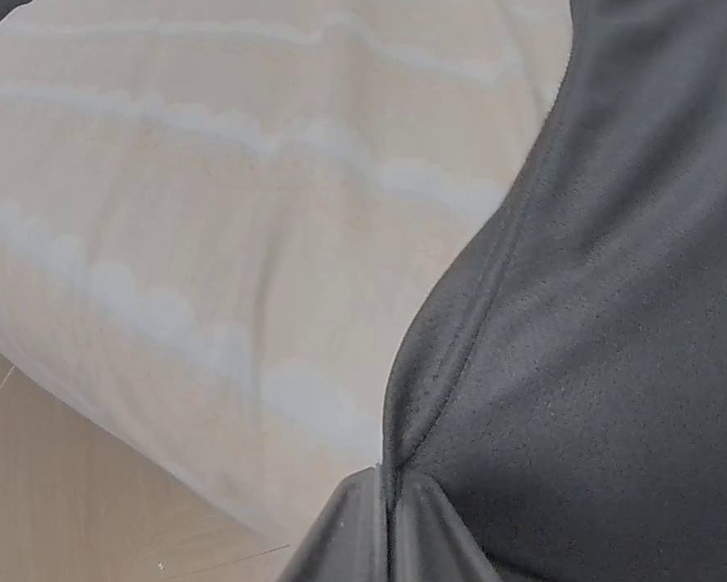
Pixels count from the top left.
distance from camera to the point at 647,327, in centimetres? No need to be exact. 9
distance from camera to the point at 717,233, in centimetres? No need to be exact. 10
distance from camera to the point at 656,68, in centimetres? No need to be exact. 14
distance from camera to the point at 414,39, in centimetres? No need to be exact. 18
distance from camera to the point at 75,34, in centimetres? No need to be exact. 25
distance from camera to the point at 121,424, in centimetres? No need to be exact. 14
